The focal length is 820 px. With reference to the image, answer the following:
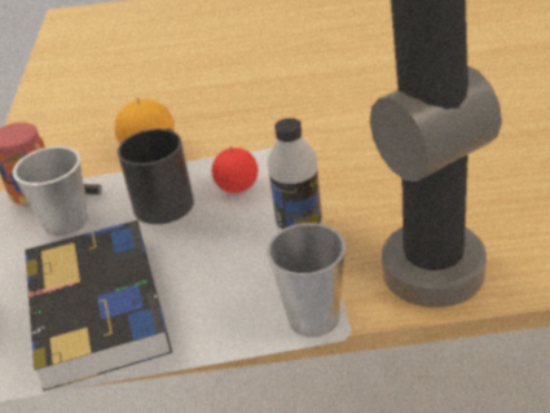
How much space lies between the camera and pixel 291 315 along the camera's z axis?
2.746ft

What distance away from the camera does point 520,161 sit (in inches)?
41.26

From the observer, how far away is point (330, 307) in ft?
2.709

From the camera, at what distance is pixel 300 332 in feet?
2.788

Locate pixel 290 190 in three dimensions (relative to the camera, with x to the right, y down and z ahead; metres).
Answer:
(0.017, -0.017, 0.924)

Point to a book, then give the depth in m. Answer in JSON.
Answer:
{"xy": [93, 306], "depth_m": 0.876}

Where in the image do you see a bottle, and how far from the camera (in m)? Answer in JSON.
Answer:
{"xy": [294, 176], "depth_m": 0.911}

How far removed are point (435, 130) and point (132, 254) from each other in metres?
0.385

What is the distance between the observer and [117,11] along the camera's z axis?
155.1 cm

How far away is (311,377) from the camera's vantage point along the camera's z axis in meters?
1.974

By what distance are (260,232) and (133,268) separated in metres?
0.162

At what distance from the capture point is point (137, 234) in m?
0.962

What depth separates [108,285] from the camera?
0.899m

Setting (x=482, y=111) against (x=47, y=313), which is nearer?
(x=482, y=111)

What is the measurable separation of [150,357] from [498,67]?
708 millimetres

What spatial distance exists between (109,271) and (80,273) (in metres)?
0.032

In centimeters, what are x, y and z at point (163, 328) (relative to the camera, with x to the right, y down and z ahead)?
(-11.2, 12.3, 83.9)
